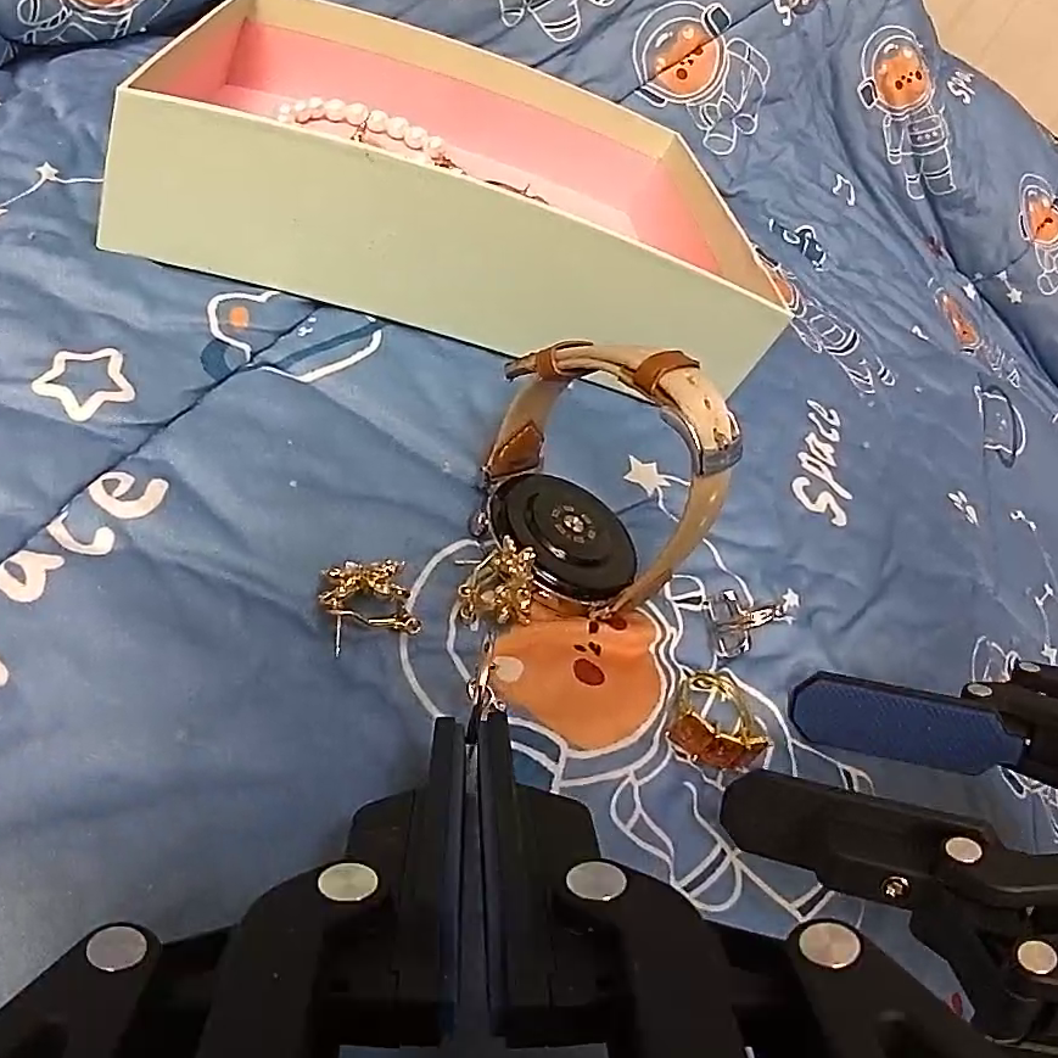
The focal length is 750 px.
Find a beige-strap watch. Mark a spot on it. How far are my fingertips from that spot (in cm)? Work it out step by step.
Where the fingertips would meet: pixel (473, 738), depth ≈ 13.1 cm
Beige-strap watch: pixel (587, 561), depth ≈ 17.1 cm
Forward = object depth − fingertip depth = 17.1 − 13.1 = 4.0 cm
Right of the fingertips ≈ 2.6 cm
Down from the fingertips ≈ -3.1 cm
Distance = √(forward² + right² + down²) = √(4.0² + 2.6² + (-3.1)²) = 5.7 cm
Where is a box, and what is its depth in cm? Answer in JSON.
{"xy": [634, 253], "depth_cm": 18.6}
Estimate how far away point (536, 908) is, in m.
0.077
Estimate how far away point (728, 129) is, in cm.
39.5
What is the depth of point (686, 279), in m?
0.192
